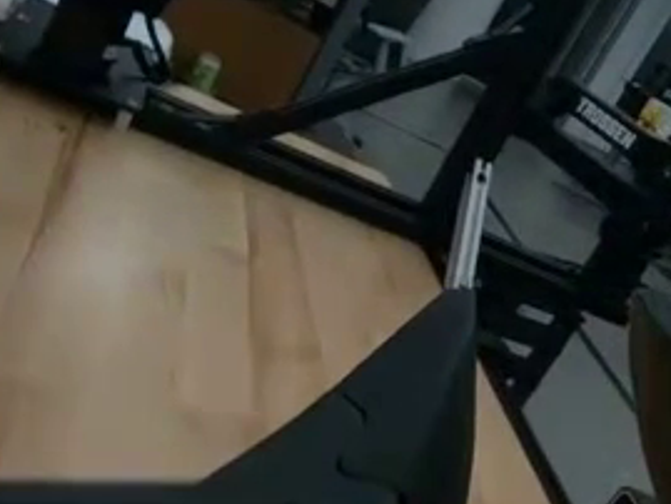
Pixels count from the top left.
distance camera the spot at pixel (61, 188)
60.1 centimeters
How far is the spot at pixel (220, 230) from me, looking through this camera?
66.2 centimeters
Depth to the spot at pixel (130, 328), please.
49.3 centimeters
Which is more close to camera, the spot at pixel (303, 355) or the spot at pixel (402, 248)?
the spot at pixel (303, 355)
